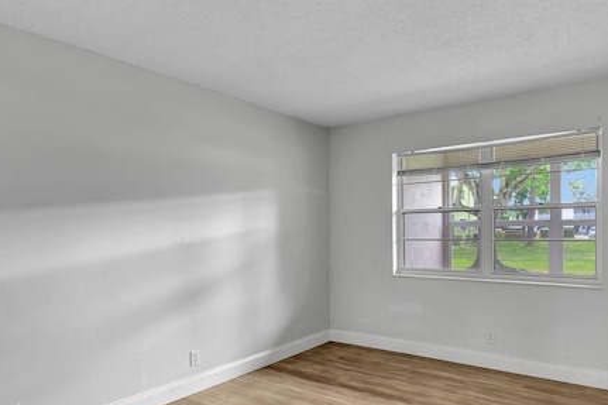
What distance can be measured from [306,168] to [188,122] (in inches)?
61.2

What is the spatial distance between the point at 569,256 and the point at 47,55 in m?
4.20

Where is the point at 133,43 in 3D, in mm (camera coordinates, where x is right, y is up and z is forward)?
(-1097, 1035, 2989)

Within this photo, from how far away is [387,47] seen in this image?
2.87m

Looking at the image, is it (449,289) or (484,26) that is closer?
(484,26)

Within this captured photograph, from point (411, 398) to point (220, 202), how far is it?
7.56 ft

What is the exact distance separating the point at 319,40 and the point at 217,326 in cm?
250

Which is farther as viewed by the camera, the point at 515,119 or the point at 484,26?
the point at 515,119

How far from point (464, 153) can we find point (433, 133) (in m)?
0.38

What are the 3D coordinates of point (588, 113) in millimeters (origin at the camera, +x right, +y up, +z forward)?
(2379, 742, 3398)

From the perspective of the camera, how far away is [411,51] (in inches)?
115

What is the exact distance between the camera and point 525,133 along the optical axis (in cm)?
371

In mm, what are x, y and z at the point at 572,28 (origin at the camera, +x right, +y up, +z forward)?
(1628, 1052, 2503)

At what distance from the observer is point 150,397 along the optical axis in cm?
328

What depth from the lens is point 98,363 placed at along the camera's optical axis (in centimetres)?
304

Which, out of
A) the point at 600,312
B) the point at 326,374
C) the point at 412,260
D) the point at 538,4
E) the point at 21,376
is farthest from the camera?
the point at 412,260

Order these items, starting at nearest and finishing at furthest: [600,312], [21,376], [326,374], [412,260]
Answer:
[21,376]
[600,312]
[326,374]
[412,260]

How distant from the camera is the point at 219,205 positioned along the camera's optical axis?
12.8 feet

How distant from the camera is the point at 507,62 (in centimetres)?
305

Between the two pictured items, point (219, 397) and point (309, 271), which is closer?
point (219, 397)

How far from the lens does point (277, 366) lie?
4.22 m

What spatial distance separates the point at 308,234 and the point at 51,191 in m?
2.58

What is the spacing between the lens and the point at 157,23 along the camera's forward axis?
268cm
